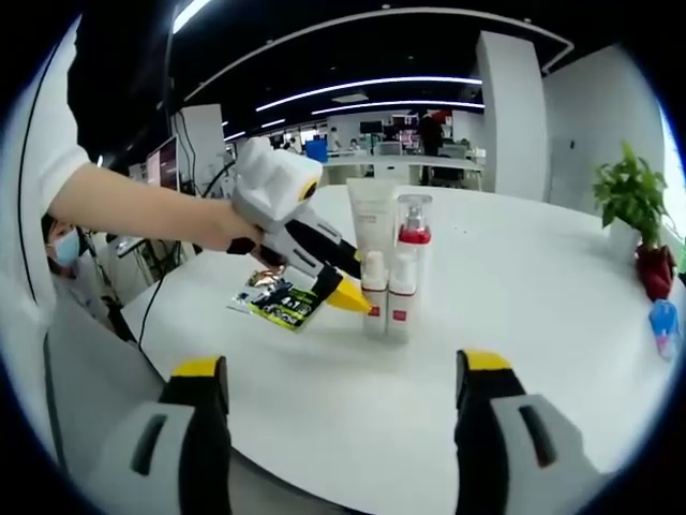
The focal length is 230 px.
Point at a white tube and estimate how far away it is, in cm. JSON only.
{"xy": [372, 195], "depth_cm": 24.5}
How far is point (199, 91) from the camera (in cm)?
276.6
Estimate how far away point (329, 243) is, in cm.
25.4
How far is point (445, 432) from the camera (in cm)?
14.7
